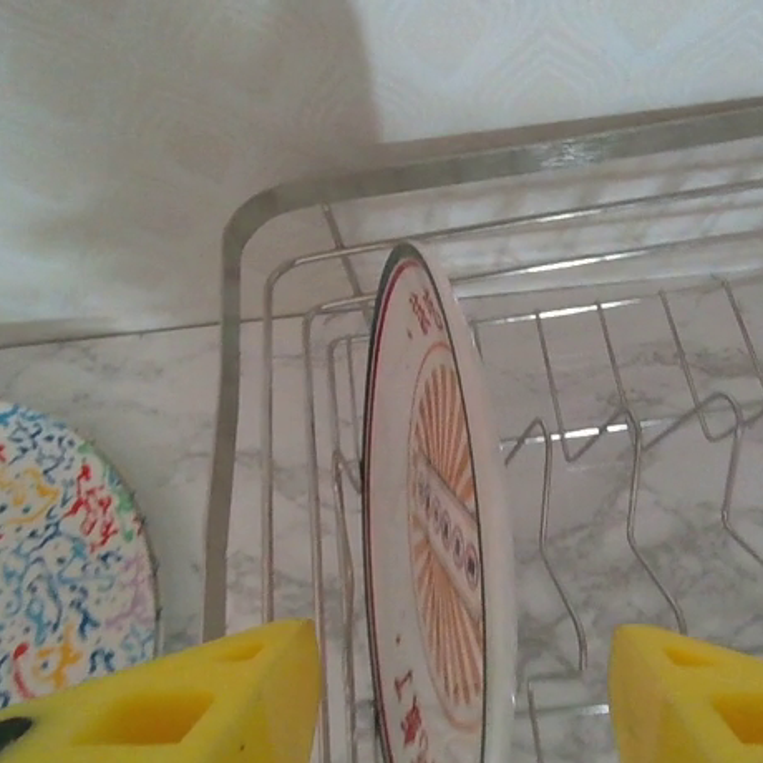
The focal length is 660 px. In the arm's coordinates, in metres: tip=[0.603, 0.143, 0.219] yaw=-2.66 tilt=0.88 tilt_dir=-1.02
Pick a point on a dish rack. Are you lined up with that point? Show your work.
Dish rack: pixel (738, 365)
Going straight down, the gripper lands at: (478, 667)
Gap right in the picture ≈ 0.116 m
Gap up in the picture ≈ 0.146 m
Picture right, in the arm's axes = (cos(yaw), sin(yaw)) = (cos(-2.66), sin(-2.66)) = (-0.886, -0.463)
Picture up, in the arm's axes = (-sin(yaw), cos(yaw)) = (0.463, -0.886)
Move = gap right · picture right + gap up · picture up = 0.116 · (-0.886, -0.463) + 0.146 · (0.463, -0.886) = (-0.035, -0.183) m
New position = tip + move = (0.603, 0.143) + (-0.035, -0.183) = (0.568, -0.040) m
Distance to move = √((-0.035)² + (-0.183)²) = 0.186 m
Lined up (within 0.02 m)? 0.186 ≥ 0.02, so no
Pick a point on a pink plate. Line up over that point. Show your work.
Pink plate: pixel (440, 597)
Going straight down, the gripper lands at: (478, 667)
Gap right in the picture ≈ -0.017 m
Gap up in the picture ≈ 0.024 m
Picture right, in the arm's axes = (cos(yaw), sin(yaw)) = (cos(-2.66), sin(-2.66)) = (-0.886, -0.463)
Picture up, in the arm's axes = (-sin(yaw), cos(yaw)) = (0.463, -0.886)
Move = gap right · picture right + gap up · picture up = -0.017 · (-0.886, -0.463) + 0.024 · (0.463, -0.886) = (0.026, -0.013) m
New position = tip + move = (0.603, 0.143) + (0.026, -0.013) = (0.629, 0.130) m
Distance to move = √(0.026² + (-0.013)²) = 0.029 m
Lined up already (within 0.02 m)? 0.029 ≥ 0.02, so no
